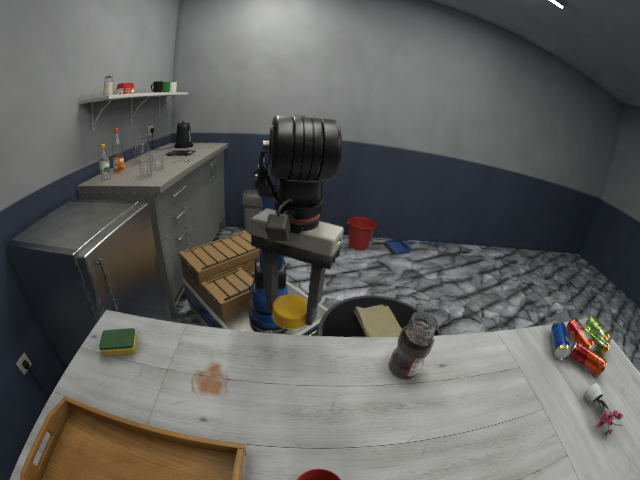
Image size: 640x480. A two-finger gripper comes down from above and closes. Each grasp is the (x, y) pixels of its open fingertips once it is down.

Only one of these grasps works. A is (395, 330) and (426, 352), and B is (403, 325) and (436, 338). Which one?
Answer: B

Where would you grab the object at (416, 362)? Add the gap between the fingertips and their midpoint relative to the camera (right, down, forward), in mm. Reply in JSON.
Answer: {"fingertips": [[402, 325], [436, 339]], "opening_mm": 83, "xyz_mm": [212, 198, 570]}

